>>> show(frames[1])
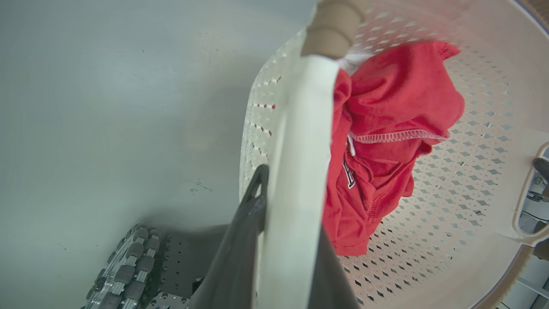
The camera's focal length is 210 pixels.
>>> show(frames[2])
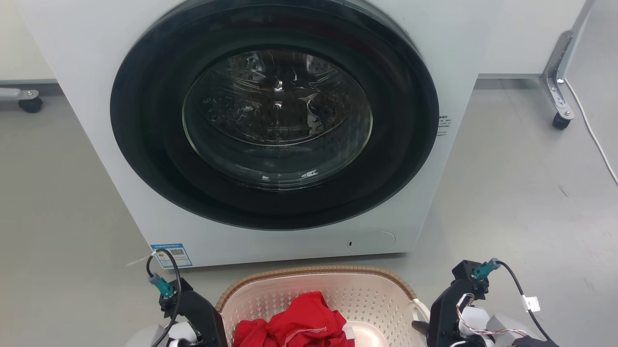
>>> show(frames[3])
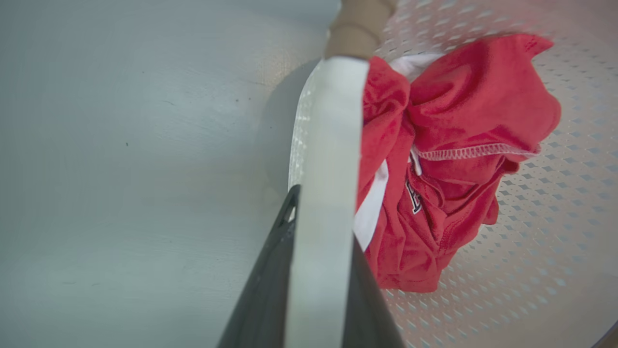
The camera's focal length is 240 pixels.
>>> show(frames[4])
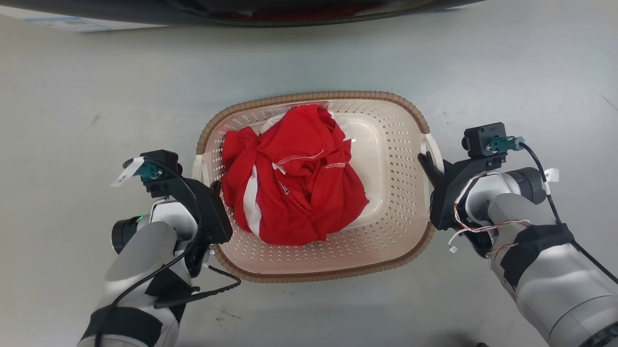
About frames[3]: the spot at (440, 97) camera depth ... 14.8 cm
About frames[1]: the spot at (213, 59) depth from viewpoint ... 30.2 cm
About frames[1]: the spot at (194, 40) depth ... 28.5 cm
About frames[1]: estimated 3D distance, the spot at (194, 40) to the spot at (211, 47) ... 2.3 cm
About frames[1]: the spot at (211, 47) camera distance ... 29.4 cm
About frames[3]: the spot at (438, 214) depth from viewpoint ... 17.9 cm
